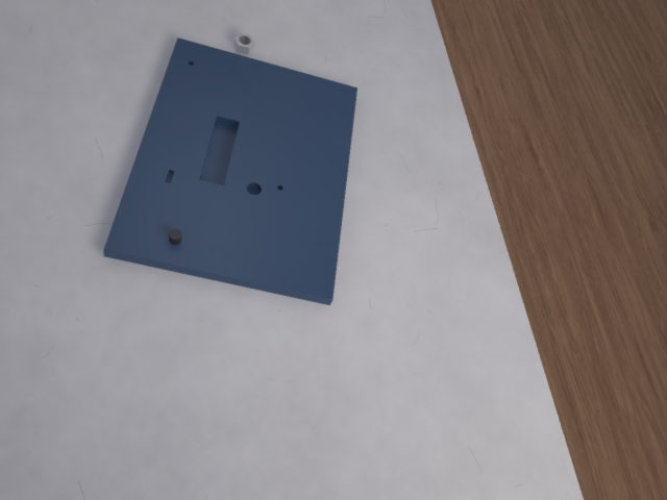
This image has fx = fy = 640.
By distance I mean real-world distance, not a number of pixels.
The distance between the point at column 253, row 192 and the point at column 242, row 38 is 0.163 metres.
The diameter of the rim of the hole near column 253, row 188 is 0.011 metres.
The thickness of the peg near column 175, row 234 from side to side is 0.009 metres.
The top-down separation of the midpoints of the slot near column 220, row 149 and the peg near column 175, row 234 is 0.089 metres.
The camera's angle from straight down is 34°.
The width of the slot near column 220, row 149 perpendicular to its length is 0.018 metres.
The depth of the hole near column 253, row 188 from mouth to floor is 0.006 metres.
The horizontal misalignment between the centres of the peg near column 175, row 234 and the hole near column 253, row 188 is 0.075 metres.
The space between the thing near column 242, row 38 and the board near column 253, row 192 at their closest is 0.011 metres.
